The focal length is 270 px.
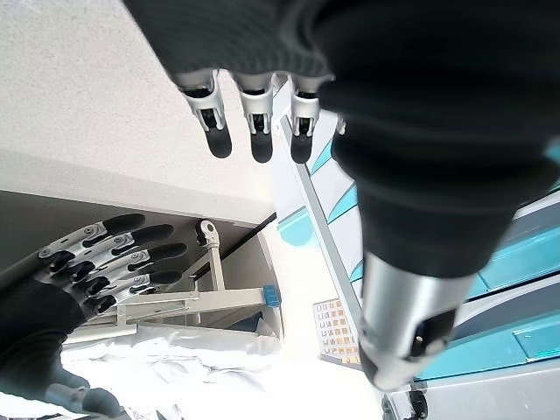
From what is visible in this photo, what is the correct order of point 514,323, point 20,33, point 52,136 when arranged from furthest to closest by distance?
point 52,136 > point 20,33 > point 514,323

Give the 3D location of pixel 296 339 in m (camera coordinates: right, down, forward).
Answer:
(0.105, 0.555, 1.301)

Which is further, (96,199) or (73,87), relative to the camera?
(96,199)

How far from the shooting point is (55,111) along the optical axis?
2.425ft

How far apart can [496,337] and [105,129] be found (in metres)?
1.011

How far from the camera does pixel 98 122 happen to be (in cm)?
80.0

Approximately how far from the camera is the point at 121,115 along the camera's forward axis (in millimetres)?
798

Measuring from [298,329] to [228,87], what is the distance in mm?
1071

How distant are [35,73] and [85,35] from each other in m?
0.163

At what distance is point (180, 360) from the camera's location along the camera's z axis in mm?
1015

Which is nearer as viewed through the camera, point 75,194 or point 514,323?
point 514,323

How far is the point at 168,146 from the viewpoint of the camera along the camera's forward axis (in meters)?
0.941

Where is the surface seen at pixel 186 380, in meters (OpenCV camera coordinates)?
(-0.330, 0.581, 1.002)

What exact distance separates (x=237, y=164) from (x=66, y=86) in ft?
1.890

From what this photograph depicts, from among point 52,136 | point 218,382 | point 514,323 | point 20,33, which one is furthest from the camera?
point 218,382

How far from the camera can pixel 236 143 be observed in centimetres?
101.0

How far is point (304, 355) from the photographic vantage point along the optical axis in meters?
1.248

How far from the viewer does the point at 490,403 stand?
0.278 m

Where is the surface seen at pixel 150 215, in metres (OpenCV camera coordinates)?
(-0.593, -0.048, 1.275)

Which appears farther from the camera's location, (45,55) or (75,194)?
(75,194)

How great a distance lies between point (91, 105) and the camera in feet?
2.466

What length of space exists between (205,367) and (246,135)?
91.5 centimetres

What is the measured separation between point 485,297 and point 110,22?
85.8cm
